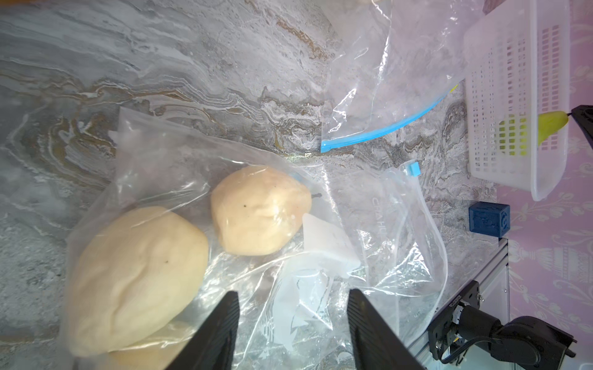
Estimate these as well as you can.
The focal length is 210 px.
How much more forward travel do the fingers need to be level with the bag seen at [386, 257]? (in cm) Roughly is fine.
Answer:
18
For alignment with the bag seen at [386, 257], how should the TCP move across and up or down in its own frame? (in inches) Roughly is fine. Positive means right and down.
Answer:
[+6, +6]
